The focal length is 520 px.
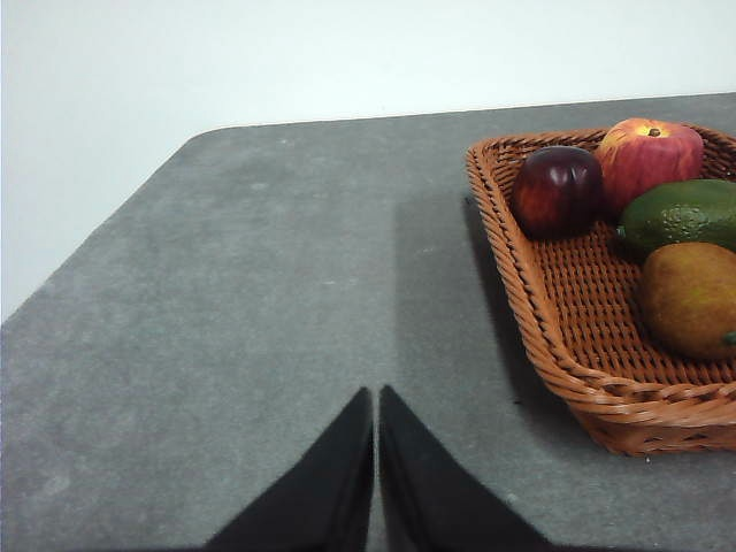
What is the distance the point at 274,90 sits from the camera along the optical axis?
689 mm

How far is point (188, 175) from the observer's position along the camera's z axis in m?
0.589

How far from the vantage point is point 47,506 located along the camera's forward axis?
0.239 meters

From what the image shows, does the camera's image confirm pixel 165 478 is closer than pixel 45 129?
Yes

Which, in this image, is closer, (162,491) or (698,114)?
(162,491)

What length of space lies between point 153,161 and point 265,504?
0.752 metres

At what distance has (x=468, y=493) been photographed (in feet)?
0.255

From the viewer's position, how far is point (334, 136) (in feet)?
2.177

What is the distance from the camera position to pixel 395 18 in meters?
0.644

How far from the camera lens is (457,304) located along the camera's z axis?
34.4cm

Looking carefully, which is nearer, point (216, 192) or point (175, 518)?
point (175, 518)

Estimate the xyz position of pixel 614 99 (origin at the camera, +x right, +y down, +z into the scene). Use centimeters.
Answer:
(31.7, -23.6, 70.0)

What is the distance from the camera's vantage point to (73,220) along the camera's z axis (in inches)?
30.87

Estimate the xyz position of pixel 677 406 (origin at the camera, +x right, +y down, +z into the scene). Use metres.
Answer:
(0.107, 0.046, 0.187)

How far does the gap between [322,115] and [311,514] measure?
68.4 centimetres

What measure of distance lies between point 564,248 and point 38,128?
27.78 inches

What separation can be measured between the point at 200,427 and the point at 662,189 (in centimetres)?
30.8

